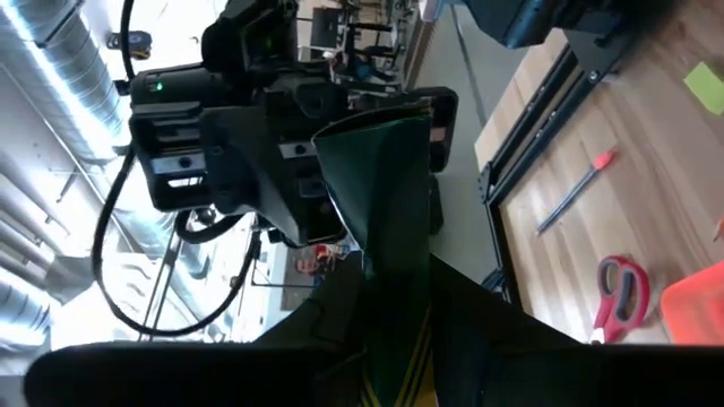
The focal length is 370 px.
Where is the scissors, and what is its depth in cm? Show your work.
Position in the image: (617, 321)
Endpoints: (601, 299), (649, 304)
Span in the image = √((649 - 601)² + (304 - 299)²) = 48 px
Real span ≈ 5.0 cm
Distance from the camera = focal length · real span / span in the image = 370 · 5.0 / 48 = 38.5 cm
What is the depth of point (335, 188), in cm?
8.3
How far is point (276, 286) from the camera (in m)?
4.38
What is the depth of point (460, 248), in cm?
319.9
